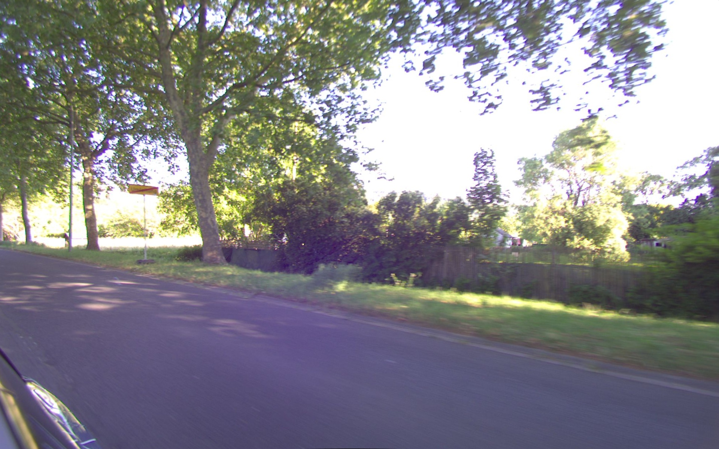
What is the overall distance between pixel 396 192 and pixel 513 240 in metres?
5.18

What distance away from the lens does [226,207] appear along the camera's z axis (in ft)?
74.8

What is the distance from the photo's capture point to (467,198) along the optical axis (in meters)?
15.1

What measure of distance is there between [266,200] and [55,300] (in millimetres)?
10592

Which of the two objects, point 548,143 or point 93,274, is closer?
point 93,274

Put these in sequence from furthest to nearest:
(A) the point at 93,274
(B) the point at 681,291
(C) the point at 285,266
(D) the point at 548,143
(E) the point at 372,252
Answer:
(D) the point at 548,143 → (C) the point at 285,266 → (E) the point at 372,252 → (A) the point at 93,274 → (B) the point at 681,291

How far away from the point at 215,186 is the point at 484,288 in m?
12.4

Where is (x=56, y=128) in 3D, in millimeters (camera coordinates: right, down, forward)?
(-22241, -6875, 27908)

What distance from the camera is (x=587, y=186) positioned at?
37.8m

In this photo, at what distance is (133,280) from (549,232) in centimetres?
3791

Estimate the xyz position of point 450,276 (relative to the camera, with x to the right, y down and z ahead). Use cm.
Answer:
(373, 200, 1446)

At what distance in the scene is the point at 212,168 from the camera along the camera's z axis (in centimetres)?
1726

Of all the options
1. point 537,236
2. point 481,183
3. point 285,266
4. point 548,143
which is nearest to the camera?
point 481,183

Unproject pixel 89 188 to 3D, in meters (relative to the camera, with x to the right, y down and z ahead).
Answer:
(-16.53, -2.11, 23.34)

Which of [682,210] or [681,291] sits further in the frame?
[682,210]

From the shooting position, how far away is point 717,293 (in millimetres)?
9231

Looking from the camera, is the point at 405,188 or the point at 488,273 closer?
the point at 488,273

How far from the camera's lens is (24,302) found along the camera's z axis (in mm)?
7556

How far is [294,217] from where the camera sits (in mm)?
17365

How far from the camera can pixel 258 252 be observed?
22.9 metres

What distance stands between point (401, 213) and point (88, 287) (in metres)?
10.9

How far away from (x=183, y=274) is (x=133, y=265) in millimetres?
4097

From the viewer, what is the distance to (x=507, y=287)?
42.8 feet
